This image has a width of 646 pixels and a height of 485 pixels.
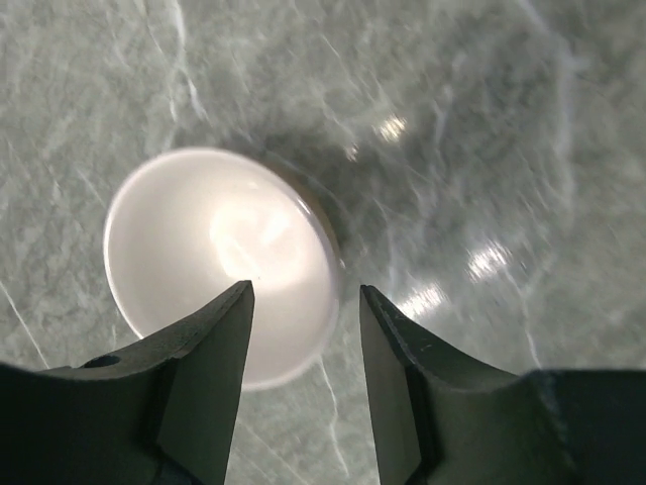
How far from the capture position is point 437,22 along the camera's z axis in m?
0.178

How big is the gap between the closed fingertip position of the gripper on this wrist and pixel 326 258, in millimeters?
34

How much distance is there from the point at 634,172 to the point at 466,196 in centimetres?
7.3

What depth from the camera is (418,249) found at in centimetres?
21.3

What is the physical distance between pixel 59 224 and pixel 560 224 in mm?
306

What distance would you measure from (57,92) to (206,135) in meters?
0.101

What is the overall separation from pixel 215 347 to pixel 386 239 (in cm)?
13.6

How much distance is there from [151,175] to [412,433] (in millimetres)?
142

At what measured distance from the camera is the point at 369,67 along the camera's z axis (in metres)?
0.191

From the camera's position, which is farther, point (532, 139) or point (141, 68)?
point (141, 68)

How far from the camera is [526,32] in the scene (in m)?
0.171

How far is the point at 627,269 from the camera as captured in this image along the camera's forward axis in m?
0.191

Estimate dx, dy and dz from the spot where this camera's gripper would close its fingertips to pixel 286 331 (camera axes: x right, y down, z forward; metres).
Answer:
(-0.012, 0.026, 0.048)

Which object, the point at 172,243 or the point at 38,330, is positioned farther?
the point at 38,330

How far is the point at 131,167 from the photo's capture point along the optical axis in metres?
0.240

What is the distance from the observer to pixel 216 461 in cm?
10.1

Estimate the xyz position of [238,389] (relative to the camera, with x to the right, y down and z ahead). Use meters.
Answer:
(-0.026, 0.046, 0.126)

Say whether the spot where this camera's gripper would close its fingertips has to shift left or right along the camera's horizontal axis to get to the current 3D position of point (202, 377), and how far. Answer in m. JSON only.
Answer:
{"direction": "left", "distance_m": 0.021}

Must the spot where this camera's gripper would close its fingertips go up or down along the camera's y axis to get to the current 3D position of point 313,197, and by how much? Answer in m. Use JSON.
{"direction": "up", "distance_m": 0.044}

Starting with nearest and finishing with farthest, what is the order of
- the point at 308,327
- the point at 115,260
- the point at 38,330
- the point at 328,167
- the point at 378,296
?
the point at 378,296 → the point at 115,260 → the point at 308,327 → the point at 328,167 → the point at 38,330

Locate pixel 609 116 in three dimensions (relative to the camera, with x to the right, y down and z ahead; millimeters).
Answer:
(128, -57, 174)

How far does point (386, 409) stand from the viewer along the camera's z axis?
0.290ft

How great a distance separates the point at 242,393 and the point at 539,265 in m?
0.205

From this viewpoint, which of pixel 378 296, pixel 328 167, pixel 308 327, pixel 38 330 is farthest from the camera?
pixel 38 330

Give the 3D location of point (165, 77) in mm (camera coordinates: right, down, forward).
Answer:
(-86, -93, 217)

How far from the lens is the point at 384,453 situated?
92 millimetres
